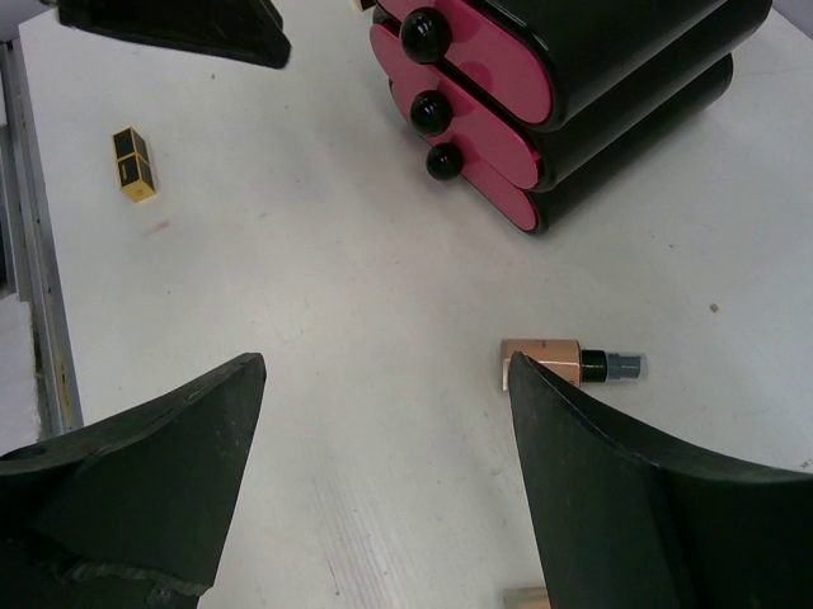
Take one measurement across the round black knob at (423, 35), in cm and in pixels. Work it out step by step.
True span ≈ 2.9 cm
Edges: (400, 35), (450, 35)
Apparent span = 450 - 400 = 50 px
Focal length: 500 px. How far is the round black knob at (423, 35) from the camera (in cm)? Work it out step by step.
Distance = focal length · true span / apparent span = 500 · 2.9 / 50 = 29.0 cm
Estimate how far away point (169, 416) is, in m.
0.094
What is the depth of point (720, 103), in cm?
41.7
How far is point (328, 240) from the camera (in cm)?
43.3
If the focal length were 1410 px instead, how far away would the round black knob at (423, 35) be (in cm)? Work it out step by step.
Distance = focal length · true span / apparent span = 1410 · 2.9 / 50 = 81.8 cm
